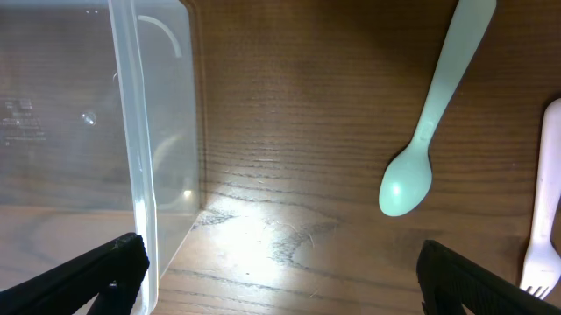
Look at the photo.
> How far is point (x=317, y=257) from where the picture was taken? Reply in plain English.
0.232m.
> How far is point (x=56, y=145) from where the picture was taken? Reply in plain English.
0.227m.
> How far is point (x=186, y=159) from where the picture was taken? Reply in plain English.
0.219m.
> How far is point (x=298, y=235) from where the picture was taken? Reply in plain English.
0.229m.
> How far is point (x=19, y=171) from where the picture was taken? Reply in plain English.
0.237m.
